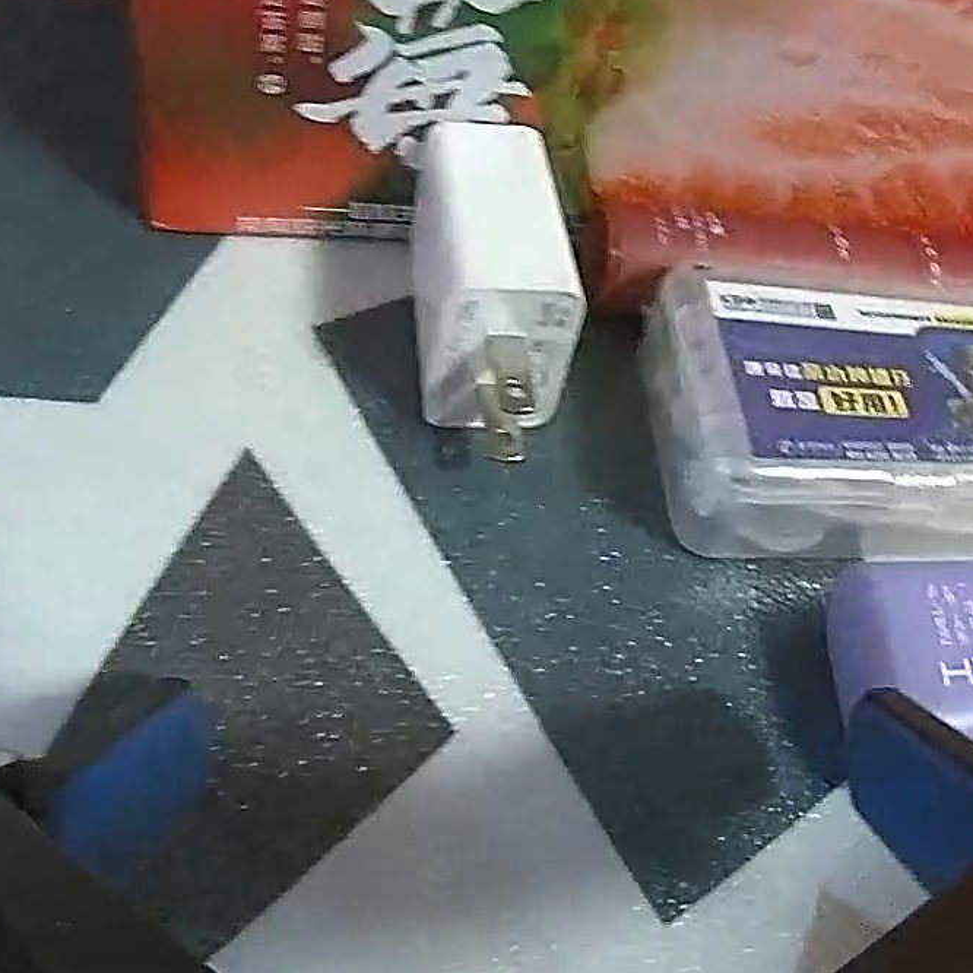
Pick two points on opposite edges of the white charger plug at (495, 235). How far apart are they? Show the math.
True size ≈ 5.9 cm
Endpoints: (490, 123), (506, 433)
Size in pixels = √((506 - 490)² + (433 - 123)²) = 310 px
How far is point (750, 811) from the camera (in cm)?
16.6
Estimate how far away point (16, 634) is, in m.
0.16
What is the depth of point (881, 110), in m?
0.21
